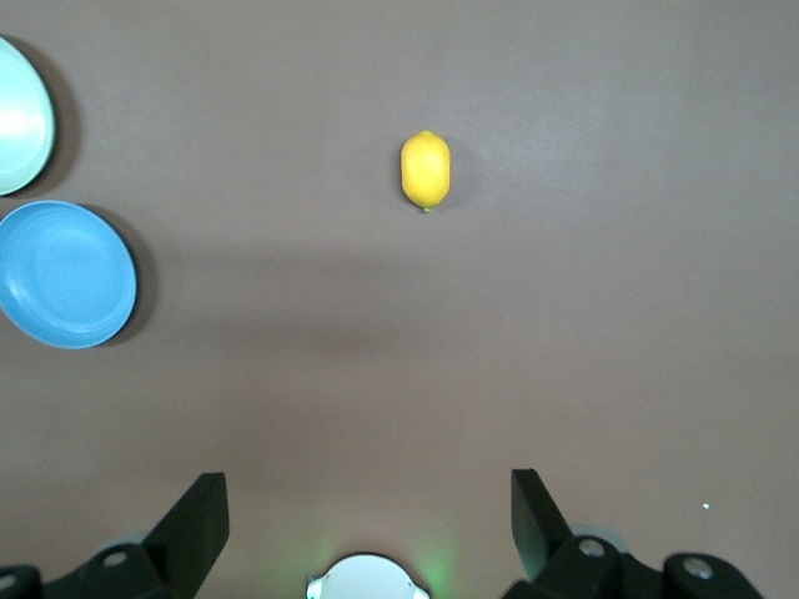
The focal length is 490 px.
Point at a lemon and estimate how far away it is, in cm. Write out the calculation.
Location: (426, 169)
Opposite edges: (425, 130), (425, 211)
Size in pixels = 211 - 130 = 81 px
Actual size ~ 9.3 cm
Depth = focal length * actual size / size in pixels = 490 * 9.3 / 81 = 56.3 cm
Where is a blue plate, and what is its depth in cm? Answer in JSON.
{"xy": [63, 273], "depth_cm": 64.7}
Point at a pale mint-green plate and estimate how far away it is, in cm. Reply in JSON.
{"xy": [20, 112], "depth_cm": 60.1}
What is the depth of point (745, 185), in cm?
58.8
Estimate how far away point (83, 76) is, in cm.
60.3
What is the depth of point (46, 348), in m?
0.684
